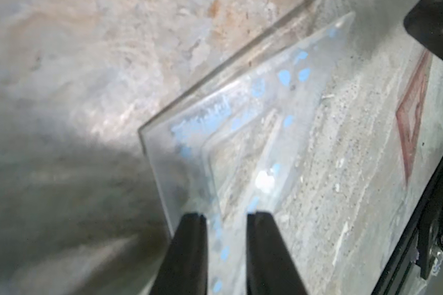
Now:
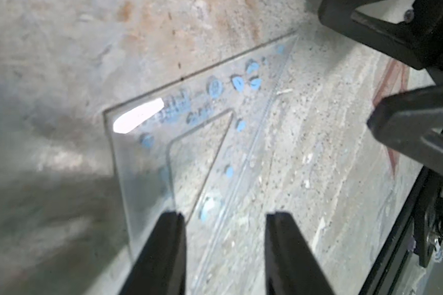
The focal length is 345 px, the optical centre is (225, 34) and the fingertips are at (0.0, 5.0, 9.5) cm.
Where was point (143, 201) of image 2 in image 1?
[209, 191]
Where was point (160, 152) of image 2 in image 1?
[227, 144]
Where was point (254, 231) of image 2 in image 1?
[292, 228]
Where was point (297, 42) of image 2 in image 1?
[342, 49]
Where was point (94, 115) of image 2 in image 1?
[182, 104]
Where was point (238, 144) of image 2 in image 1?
[287, 143]
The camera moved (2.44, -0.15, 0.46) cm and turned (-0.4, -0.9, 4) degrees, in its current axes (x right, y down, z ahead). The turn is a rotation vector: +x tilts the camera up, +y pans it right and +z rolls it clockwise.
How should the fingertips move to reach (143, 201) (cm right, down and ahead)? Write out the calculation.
Match in image 1: (209, 191)
Lens distortion: small
Without the rotation = (209, 191) rotated by (0.4, 0.9, -4) degrees = (225, 189)
Disparity in x = 225 - 143 = 82 px
Pixels from centre = 225 - 225 = 0 px
Depth = (focal length * move right - pixels from centre * move ahead) / disparity = (345 * 2.44 - 0 * 0.46) / 82 = (841.8 - 0) / 82 = 841.8 / 82 = 10.3 cm
Right of the camera ≈ -2.4 cm
Down from the camera ≈ 4.7 cm
From the fingertips = (right, down, depth) - fingertips = (-2.4, 4.7, 10.3) - (0.0, 5.0, 9.5) = (-2.4, -0.3, 0.8) cm
Would closing now pinch that exact spot? maybe
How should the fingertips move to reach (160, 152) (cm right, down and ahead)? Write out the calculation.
Match in image 1: (227, 144)
Lens distortion: small
Without the rotation = (227, 144) rotated by (0.4, 0.9, -4) degrees = (240, 141)
Disparity in x = 240 - 160 = 80 px
Pixels from centre = 240 - 225 = 15 px
Depth = (focal length * move right - pixels from centre * move ahead) / disparity = (345 * 2.44 - 15 * 0.46) / 80 = (841.8 - 6.9) / 80 = 834.9 / 80 = 10.4 cm
Right of the camera ≈ -1.9 cm
Down from the camera ≈ 3.3 cm
From the fingertips = (right, down, depth) - fingertips = (-1.9, 3.3, 10.4) - (0.0, 5.0, 9.5) = (-1.9, -1.7, 0.9) cm
Would closing now pinch that exact spot? no
